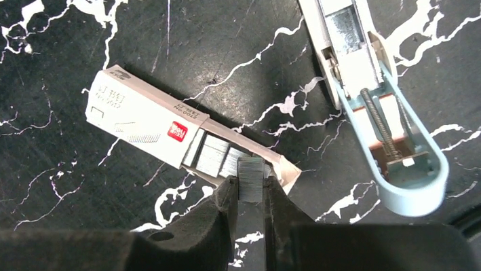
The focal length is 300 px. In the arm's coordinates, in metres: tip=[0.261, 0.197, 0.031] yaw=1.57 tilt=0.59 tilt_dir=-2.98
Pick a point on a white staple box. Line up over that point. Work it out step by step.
White staple box: at (140, 117)
Where the gripper would land: (250, 180)
Offset right in the picture ≈ -0.052 m
Offset up in the picture ≈ 0.033 m
Picture right, in the arm's axes = (cos(yaw), sin(yaw)) = (cos(1.57), sin(1.57)) = (0.001, 1.000)
Picture up, in the arm's axes = (-sin(yaw), cos(yaw)) = (-1.000, 0.001)
Move = offset right × picture right + offset up × picture up = -0.052 × (0.001, 1.000) + 0.033 × (-1.000, 0.001) = (-0.033, -0.052) m
New position = tip + move = (0.261, 0.197) + (-0.033, -0.052) = (0.228, 0.145) m
Length of the move = √((-0.033)² + (-0.052)²) = 0.062 m
Lined up before the move (within 0.02 m)? 0.062 ≥ 0.02, so no
